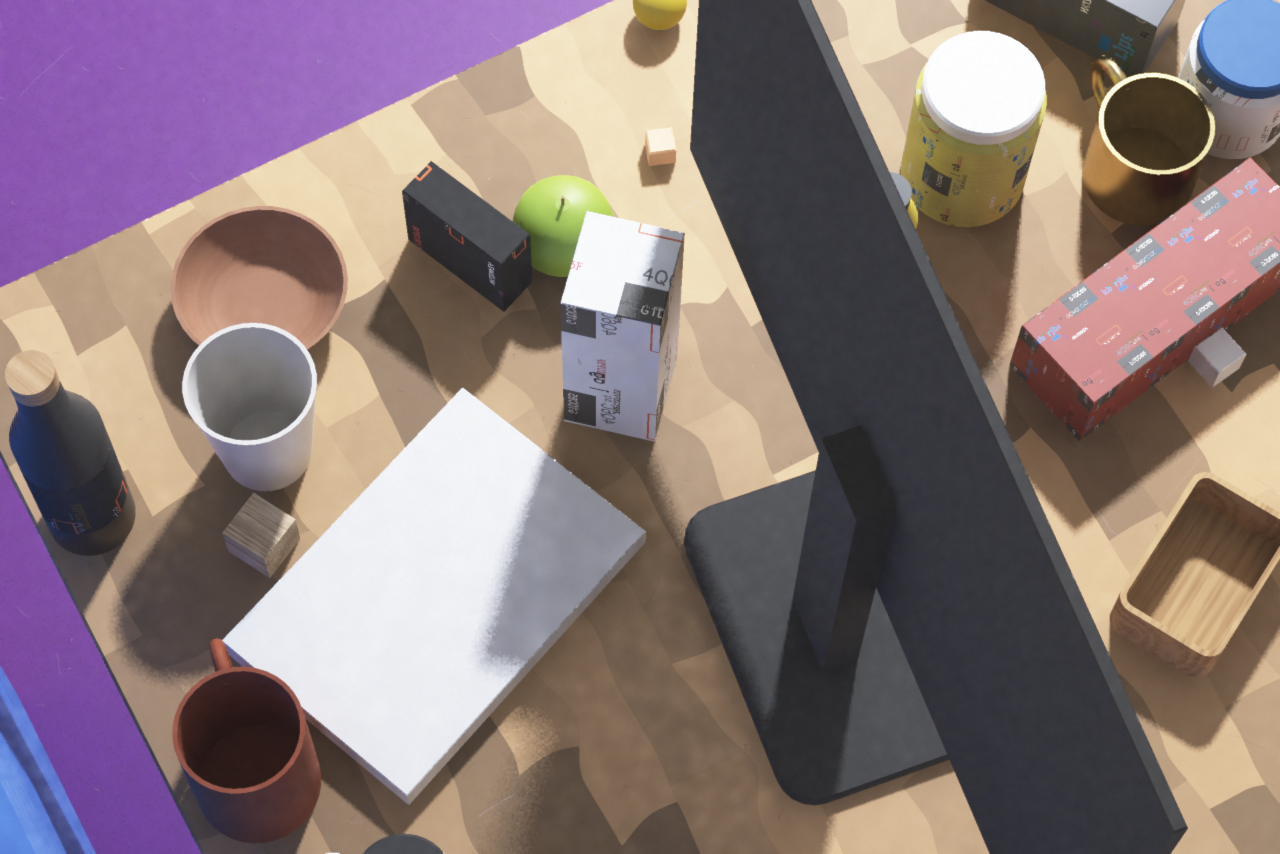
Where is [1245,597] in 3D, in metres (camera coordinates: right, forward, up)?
(0.408, 1.935, -0.115)

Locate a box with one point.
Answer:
[467, 236]

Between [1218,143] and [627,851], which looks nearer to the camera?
[627,851]

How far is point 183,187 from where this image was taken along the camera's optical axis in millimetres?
2900

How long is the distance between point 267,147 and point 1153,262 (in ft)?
3.979

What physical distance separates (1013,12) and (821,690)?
21.64 inches

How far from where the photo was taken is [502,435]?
6.416 feet

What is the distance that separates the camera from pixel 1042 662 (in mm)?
1465

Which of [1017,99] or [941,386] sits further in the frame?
[1017,99]

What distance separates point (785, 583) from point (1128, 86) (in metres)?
0.433

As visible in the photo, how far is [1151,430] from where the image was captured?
1.987 meters

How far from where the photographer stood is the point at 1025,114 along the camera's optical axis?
1935 millimetres

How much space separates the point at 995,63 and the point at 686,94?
25.0cm

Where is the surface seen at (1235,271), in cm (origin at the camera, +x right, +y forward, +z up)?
(40.8, 196.5, 10.6)

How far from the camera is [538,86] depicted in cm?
209.1

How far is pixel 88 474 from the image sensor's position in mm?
1829

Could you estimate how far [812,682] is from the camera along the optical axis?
1.900 m

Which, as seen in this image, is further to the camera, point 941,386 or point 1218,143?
point 1218,143
